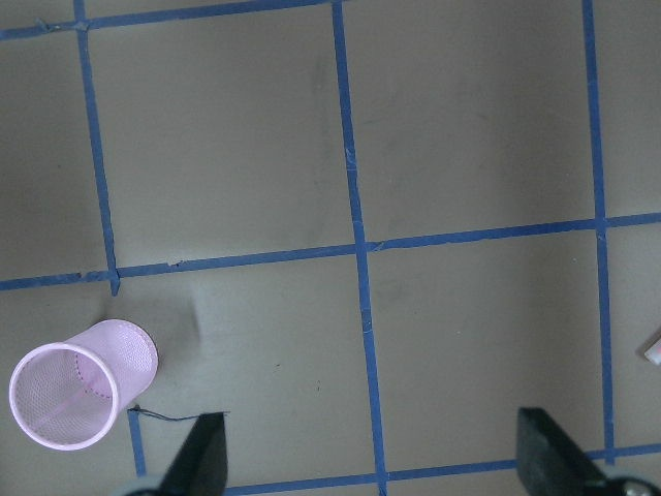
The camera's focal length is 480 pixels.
Query: Estimate how far the cup @ 72,381 sits to the left or right of the gripper tips. I need it in cm.
Result: 26.0 cm to the left
Query: Would the hand remain short of the cup @ 72,381 following a 10 cm forward move along its axis? Answer yes or no.
Result: Yes
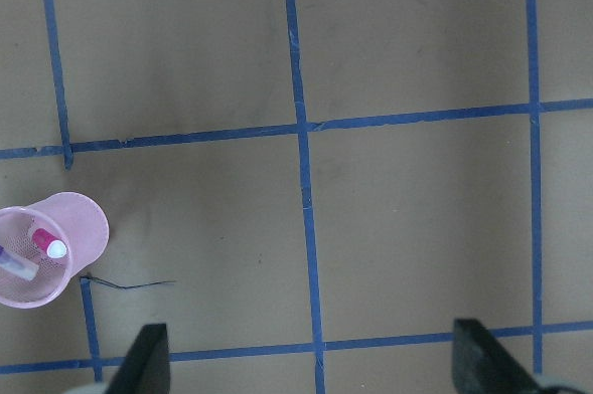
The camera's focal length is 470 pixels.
Query: Estimate how far the white end cap @ 20,266 sits to the left or right of the gripper tips. I need it in cm.
Result: 23.0 cm to the left
Query: Would the hand remain short of the white end cap @ 20,266 following a 20 cm forward move along its axis? Answer yes or no.
Result: Yes
